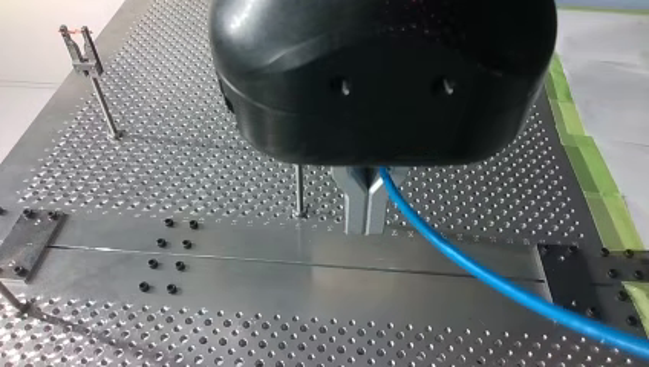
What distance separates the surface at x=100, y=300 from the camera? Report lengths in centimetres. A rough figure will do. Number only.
50
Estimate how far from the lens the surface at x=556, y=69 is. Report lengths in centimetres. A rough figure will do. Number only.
83
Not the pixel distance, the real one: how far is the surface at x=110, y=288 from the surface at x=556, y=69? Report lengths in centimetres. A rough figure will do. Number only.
78
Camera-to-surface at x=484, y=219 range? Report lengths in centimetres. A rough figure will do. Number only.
59
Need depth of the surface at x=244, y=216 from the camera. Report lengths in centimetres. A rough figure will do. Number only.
59
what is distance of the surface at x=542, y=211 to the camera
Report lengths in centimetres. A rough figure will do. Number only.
60
